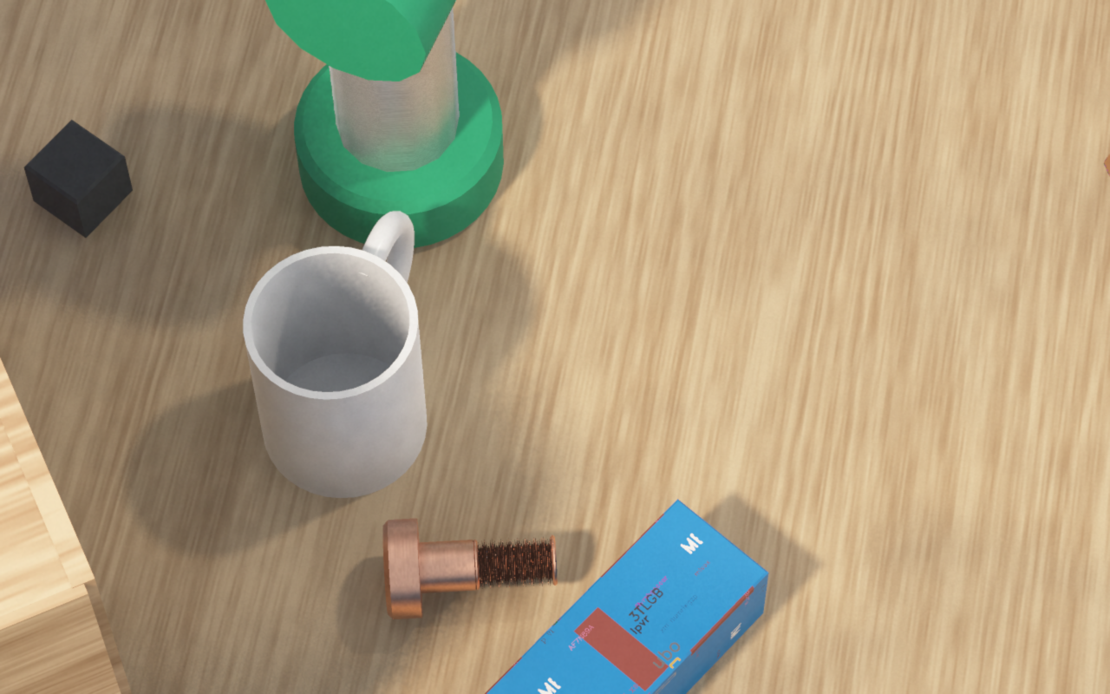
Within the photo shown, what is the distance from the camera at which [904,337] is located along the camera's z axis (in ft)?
4.172

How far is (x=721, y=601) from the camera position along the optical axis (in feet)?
3.852

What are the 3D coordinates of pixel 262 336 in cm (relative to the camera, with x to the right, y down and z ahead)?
(-11.2, -0.4, 120.9)

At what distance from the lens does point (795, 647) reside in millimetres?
1208

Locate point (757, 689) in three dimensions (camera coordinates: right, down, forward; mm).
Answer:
(77, 130, 1199)

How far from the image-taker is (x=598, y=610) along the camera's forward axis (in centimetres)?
117.3

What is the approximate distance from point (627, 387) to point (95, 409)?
21.2cm

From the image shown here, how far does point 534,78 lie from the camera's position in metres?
1.331

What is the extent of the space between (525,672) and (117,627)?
0.165 metres

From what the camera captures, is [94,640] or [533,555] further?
[533,555]

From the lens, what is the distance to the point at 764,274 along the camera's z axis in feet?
4.218

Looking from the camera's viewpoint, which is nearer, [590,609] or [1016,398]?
[590,609]

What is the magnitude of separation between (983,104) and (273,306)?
322mm

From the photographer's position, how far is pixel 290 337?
123.7 cm

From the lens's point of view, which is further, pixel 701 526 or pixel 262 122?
pixel 262 122

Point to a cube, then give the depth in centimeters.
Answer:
(78,179), 127.5 centimeters

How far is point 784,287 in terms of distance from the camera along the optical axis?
4.208 ft

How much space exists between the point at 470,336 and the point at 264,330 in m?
0.100
